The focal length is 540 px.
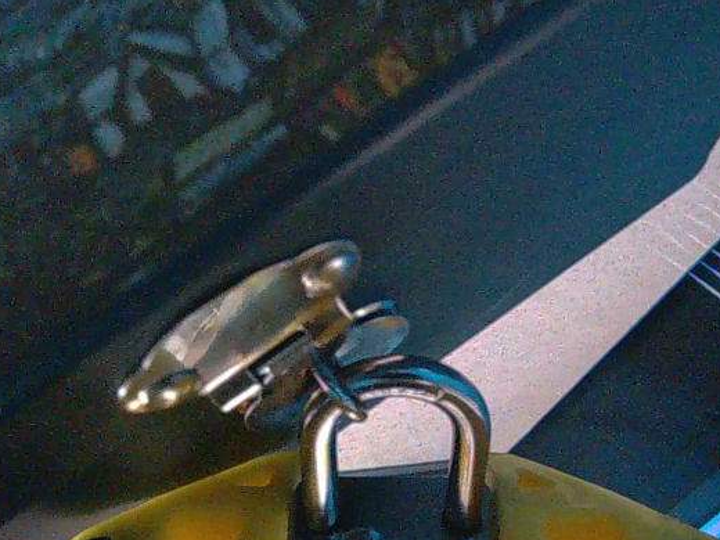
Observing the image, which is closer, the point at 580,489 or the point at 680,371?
the point at 580,489

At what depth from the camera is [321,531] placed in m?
0.066

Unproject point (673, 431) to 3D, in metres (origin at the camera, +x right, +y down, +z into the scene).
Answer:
(0.372, 0.191, 0.612)

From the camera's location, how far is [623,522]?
0.216 ft

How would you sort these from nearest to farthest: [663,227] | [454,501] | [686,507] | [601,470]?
[454,501] → [663,227] → [686,507] → [601,470]

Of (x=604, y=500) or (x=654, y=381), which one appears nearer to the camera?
(x=604, y=500)

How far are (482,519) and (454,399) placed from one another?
0.018 metres

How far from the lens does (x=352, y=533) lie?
6.4 cm

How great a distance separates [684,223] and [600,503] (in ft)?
1.720

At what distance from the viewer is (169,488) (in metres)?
0.074

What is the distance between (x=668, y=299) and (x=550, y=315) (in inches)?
10.63

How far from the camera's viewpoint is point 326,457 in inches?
2.53

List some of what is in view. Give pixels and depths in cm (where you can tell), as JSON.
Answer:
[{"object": "metal latch", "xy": [240, 331]}, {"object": "padlock", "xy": [388, 535], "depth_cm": 6.5}]

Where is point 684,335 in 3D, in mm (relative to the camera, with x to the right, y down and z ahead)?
(392, 79, 627)

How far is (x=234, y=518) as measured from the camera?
0.069 m

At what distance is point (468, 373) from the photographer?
466 millimetres

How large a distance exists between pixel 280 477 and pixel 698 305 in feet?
2.261

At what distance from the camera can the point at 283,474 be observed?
7.8 cm
